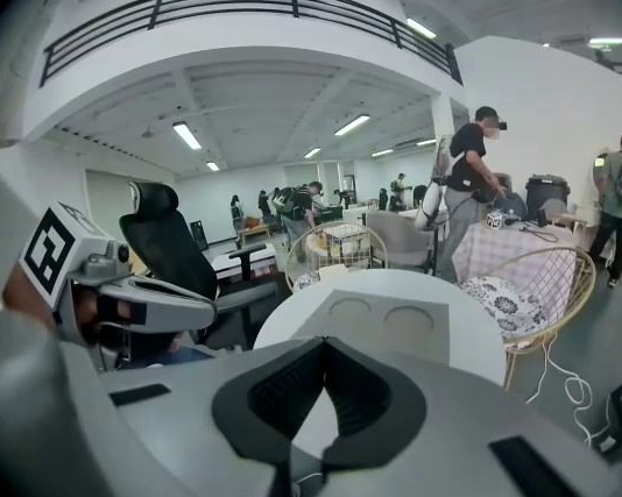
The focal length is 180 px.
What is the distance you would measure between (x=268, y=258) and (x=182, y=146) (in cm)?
383.6

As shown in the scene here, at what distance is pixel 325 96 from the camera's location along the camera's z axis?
7.286ft

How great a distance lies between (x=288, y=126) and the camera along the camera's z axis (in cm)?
348.6

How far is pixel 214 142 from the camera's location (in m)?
3.560

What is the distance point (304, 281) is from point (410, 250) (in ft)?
2.176

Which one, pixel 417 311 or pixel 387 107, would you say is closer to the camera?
pixel 417 311

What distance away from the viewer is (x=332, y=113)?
121.22 inches

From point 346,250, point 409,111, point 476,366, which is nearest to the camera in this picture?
point 476,366

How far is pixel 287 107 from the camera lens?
2.682 meters

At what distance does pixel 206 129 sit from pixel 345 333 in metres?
4.125

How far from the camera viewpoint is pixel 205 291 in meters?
0.818

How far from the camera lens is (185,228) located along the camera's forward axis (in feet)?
2.890

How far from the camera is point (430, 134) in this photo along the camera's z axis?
4.056 m

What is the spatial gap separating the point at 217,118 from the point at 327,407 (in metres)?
3.852

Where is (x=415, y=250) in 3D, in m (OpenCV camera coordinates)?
(0.634, 0.012, 0.964)

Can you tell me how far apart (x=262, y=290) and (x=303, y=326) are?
1.131 ft

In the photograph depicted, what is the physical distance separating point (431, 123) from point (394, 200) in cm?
234.8

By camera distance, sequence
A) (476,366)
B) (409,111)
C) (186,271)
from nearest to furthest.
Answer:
(476,366) < (186,271) < (409,111)

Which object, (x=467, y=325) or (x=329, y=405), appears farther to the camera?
(x=467, y=325)

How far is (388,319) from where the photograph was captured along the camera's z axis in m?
0.266

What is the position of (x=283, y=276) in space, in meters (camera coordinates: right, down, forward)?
(-0.174, 0.175, 1.099)

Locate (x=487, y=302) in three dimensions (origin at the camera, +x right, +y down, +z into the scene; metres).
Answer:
(0.686, 0.210, 0.479)

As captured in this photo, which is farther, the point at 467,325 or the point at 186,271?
the point at 186,271
